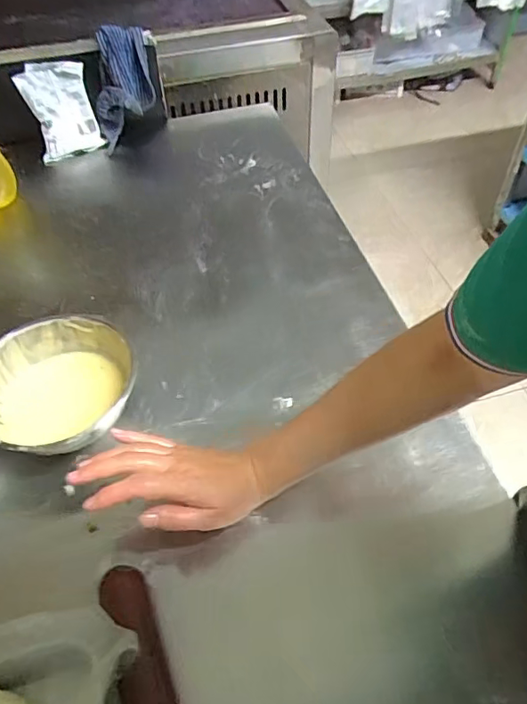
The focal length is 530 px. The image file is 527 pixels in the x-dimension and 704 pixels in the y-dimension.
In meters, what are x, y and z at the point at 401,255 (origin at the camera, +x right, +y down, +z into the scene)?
(0.518, -0.364, 1.993)

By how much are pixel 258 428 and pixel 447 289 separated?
1527 millimetres

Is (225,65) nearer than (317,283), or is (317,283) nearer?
(317,283)

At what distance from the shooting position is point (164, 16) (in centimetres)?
132.7

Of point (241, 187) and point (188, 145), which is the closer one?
point (241, 187)

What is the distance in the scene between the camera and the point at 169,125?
1.020m

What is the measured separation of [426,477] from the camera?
0.530 metres

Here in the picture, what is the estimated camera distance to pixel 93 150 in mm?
938

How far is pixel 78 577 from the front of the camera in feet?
1.563

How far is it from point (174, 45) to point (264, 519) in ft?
2.991

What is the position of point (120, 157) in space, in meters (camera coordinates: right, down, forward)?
(-0.254, -0.346, 0.941)

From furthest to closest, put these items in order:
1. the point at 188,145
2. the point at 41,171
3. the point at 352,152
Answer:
the point at 352,152 → the point at 188,145 → the point at 41,171

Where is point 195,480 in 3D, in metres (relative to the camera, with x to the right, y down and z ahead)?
(-0.056, 0.107, 0.439)

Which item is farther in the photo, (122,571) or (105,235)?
(105,235)

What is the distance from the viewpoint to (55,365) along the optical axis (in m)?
0.599

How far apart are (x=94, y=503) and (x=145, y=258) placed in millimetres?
405

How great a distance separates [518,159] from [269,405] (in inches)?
61.44

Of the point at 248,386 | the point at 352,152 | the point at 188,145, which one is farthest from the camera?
the point at 352,152

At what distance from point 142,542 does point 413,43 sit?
2.599 m

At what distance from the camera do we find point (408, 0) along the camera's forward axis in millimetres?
2193

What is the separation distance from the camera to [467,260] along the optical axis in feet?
6.670

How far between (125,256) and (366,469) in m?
0.443

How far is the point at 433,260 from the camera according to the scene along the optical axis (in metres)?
2.007
